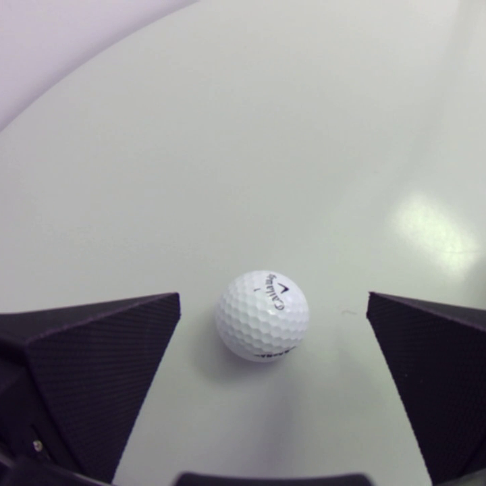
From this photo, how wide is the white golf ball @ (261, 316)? Looks like 4.0 cm.
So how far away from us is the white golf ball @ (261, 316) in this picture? I'd say 12.1 cm.
